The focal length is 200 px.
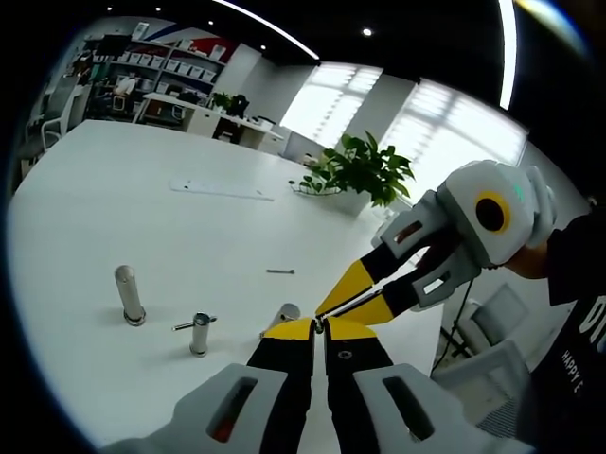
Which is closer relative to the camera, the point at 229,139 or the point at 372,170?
the point at 372,170

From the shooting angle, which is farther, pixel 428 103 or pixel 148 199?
pixel 428 103

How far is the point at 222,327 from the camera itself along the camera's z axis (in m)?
0.185

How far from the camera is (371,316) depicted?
0.123 m

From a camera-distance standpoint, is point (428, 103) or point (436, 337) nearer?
point (436, 337)

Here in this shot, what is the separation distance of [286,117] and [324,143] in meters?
1.517

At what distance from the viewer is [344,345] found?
0.076 meters

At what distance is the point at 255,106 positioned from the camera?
4826mm

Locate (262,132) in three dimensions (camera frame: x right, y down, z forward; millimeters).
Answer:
(-868, -1621, 2981)

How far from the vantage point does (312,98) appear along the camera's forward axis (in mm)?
3565

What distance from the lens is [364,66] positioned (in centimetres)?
279.7

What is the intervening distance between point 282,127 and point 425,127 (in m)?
2.996

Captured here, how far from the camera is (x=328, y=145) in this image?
3216 millimetres

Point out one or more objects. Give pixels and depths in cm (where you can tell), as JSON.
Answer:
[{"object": "loose cotter pin", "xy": [281, 270], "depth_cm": 32.6}, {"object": "fitted cotter pin", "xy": [182, 326], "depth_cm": 11.4}, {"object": "bare metal pin", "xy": [128, 296]}]

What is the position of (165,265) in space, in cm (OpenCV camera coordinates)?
(-19.1, 4.5, 20.1)

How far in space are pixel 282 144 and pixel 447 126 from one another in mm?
2603

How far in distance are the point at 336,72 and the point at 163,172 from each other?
14.250 ft

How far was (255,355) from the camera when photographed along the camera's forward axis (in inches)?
2.69
